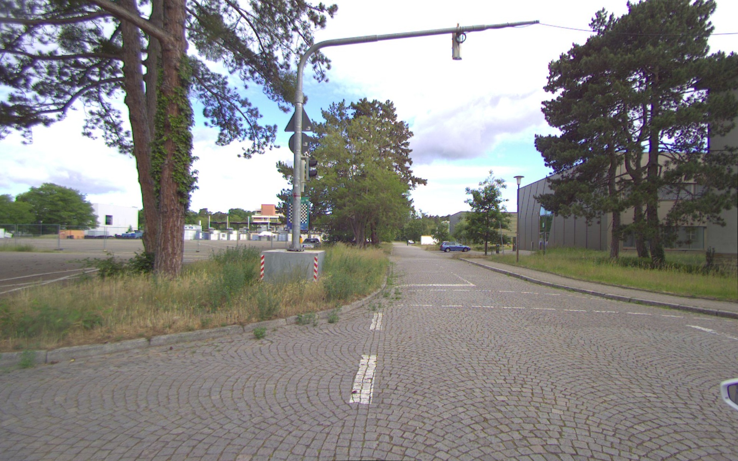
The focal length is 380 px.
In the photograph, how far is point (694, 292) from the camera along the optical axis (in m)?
11.2

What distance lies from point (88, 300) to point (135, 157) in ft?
16.6

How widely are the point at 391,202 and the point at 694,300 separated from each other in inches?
1149

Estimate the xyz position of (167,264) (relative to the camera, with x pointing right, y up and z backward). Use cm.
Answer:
(-516, -75, -957)

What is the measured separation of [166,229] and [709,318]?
40.7ft

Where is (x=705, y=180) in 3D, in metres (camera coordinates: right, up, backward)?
(17.97, 2.73, -20.38)

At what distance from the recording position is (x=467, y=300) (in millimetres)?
9063

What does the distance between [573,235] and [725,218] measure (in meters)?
20.0

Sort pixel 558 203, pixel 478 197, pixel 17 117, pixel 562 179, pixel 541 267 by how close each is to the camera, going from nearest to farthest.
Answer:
1. pixel 17 117
2. pixel 541 267
3. pixel 558 203
4. pixel 562 179
5. pixel 478 197

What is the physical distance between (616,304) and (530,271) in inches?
305

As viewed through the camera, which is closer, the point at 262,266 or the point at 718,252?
the point at 262,266

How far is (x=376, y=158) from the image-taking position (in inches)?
1825

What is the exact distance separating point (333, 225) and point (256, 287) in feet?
123

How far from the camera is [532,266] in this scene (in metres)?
19.8

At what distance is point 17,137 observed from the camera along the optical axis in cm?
1170

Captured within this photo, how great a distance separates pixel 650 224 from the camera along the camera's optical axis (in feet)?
67.6

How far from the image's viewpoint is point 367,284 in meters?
10.1

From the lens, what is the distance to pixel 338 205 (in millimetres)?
45491

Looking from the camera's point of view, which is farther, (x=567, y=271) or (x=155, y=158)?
(x=567, y=271)

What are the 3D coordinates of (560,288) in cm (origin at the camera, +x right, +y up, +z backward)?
(610, -173, -1224)

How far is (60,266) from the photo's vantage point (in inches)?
486

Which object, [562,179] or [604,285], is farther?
[562,179]

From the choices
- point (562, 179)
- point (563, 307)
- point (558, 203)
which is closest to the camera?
point (563, 307)
